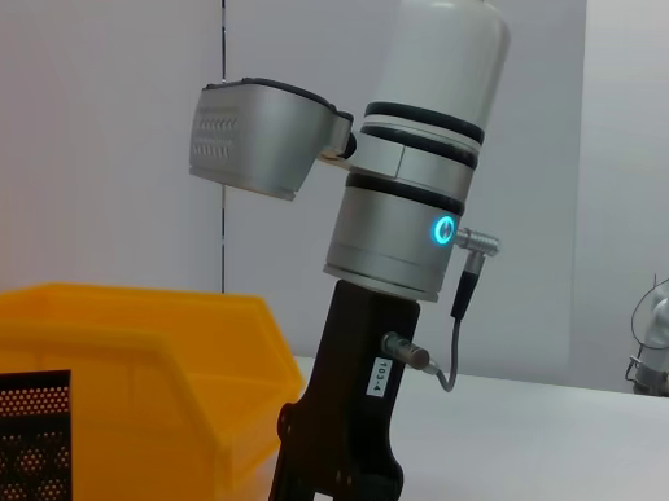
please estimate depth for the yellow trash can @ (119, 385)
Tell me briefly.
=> Looks like 45.0 centimeters.
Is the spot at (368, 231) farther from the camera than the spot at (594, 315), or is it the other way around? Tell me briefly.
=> The spot at (594, 315) is more distant.
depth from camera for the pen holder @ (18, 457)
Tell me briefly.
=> It's 33.3 centimeters away.
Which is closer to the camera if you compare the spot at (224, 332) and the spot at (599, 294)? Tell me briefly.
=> The spot at (224, 332) is the nearer one.
